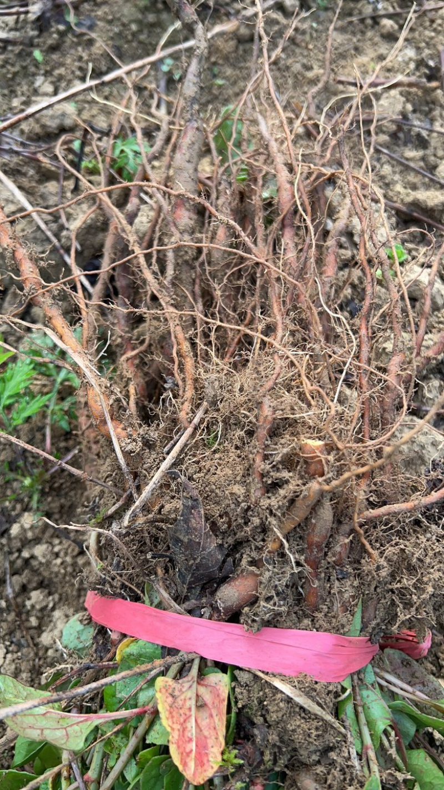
What's your best estimate of how long the yellow spotted leaf at pixel [193, 720] is? No need to be exact.
Answer:
70 millimeters
Does the pink plastic ribbon at pixel [237, 640] have a width larger than 9.7 millimeters? Answer yes or no.
Answer:
yes
In this image, is the yellow spotted leaf at pixel [193, 720] narrower than 16 millimeters? Answer yes or no.
Answer:
no
Can you estimate how long the dark decayed leaf at pixel [193, 541] is? No need to be exact.
Answer:
70 millimeters
